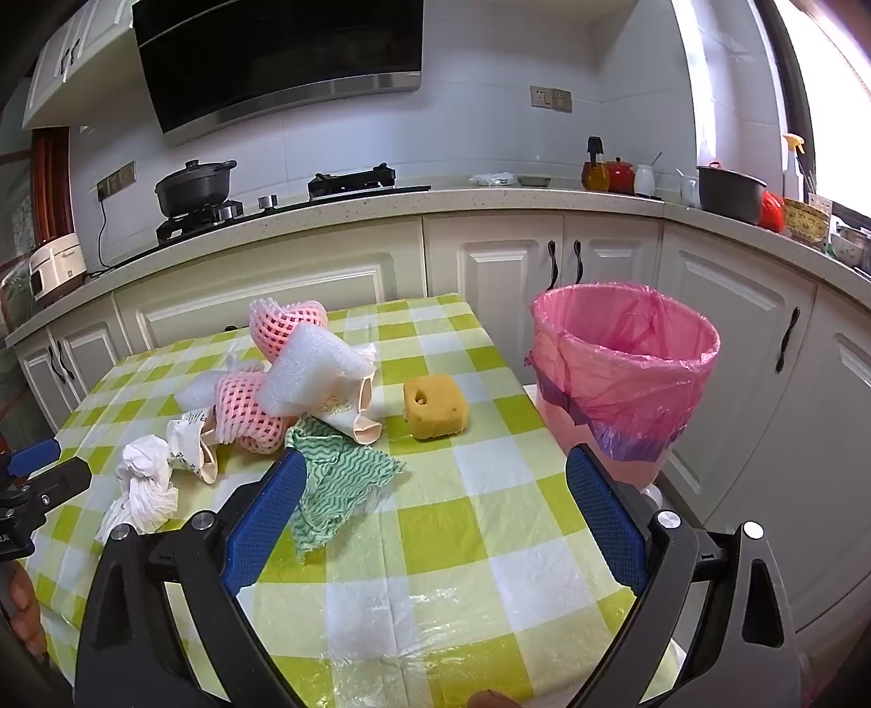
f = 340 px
Prompt: Any cloth in view? (yes/no)
Response: yes

Prompt: Point to a pink liner.
Response: x=626, y=370

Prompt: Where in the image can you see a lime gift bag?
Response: This image doesn't seem to have a lime gift bag in it.

Prompt: How much jaw opening does the yellow sponge require? No need to be exact. Reply in plain English.
Response: The width of the yellow sponge is 56 mm.

